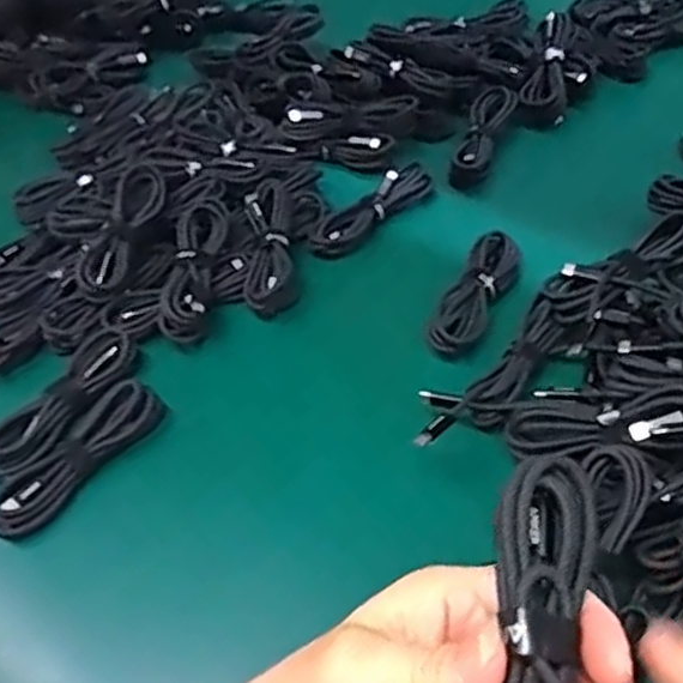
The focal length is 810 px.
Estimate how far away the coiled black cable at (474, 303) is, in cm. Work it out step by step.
Opposite edges: (509, 235), (438, 356)
Real span ≈ 9.4 cm
Apparent span = sqrt((509 - 438)^2 + (356 - 235)^2) = 140 px
Depth = focal length * real span / apparent span = 810 * 9.4 / 140 = 54.4 cm
